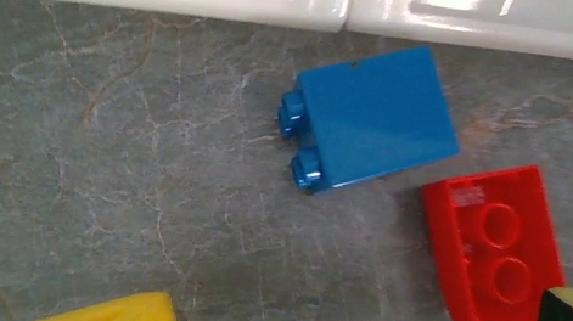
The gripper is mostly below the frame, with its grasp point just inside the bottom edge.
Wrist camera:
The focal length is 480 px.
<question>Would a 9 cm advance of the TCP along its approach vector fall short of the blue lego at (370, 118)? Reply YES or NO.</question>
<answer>NO</answer>
